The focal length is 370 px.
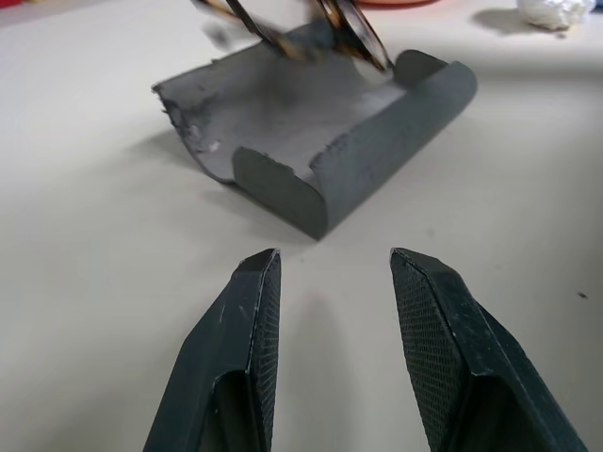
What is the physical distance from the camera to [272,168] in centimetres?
15.7

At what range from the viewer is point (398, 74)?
253 millimetres

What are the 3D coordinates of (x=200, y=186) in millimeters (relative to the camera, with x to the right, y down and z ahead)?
(-50, -21, 185)

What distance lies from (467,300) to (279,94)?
7.61 inches

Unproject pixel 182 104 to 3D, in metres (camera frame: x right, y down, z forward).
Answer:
(-0.062, -0.064, 0.193)

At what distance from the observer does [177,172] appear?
193 millimetres

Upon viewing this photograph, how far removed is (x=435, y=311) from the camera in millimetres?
70

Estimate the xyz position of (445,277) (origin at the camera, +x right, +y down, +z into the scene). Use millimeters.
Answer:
(30, 10, 77)

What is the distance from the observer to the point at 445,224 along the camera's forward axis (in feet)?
0.539

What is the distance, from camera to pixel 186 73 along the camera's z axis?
191mm

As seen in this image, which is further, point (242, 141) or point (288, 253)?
point (242, 141)

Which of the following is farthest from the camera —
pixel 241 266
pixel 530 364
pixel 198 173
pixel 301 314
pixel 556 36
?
pixel 556 36

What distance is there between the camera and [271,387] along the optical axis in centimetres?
8.0

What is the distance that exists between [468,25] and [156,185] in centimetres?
32.7

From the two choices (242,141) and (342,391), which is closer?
(342,391)

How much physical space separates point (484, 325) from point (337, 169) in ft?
0.326

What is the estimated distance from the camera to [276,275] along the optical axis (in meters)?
0.112

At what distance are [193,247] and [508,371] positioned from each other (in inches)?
4.96

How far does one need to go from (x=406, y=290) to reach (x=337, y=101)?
0.178 metres

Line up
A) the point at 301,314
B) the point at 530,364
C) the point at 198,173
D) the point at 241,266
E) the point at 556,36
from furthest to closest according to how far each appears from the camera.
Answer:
the point at 556,36 > the point at 198,173 > the point at 301,314 > the point at 241,266 > the point at 530,364

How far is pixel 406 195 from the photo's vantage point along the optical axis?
0.588 feet

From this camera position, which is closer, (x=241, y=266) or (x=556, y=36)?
(x=241, y=266)

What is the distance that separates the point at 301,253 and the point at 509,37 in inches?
12.17
